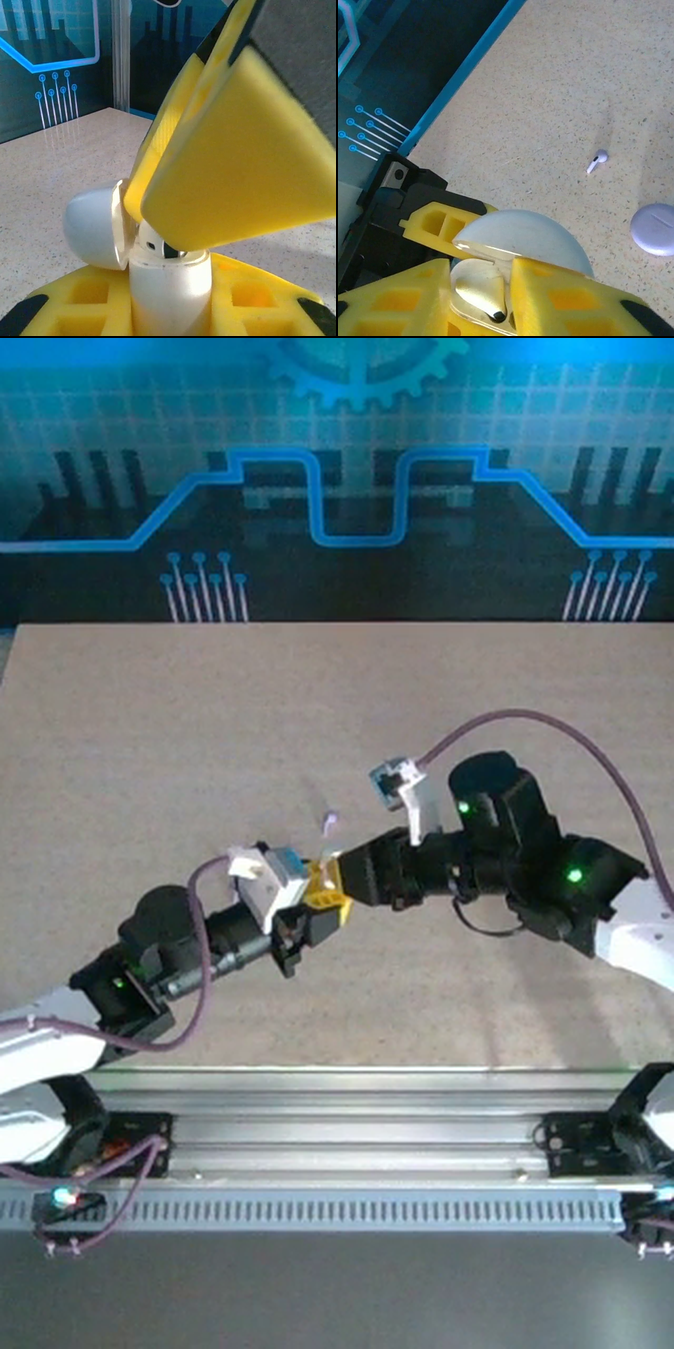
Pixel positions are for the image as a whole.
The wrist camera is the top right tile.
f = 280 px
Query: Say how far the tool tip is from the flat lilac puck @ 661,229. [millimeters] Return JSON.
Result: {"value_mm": 233}
